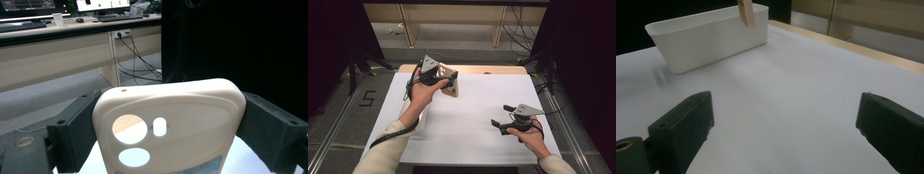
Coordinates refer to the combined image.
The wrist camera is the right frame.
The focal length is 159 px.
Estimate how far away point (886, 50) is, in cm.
180.1
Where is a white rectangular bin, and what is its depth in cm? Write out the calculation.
Pixel: (710, 35)
Endpoints: (659, 50), (767, 21)
Size in the image = √((767 − 659)² + (50 − 21)²) = 112 px
True size ≈ 25.8 cm
Distance = focal length × true size / size in the image = 159 × 25.8 / 112 = 36.6 cm
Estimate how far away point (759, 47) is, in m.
0.442
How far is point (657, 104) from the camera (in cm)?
28.2
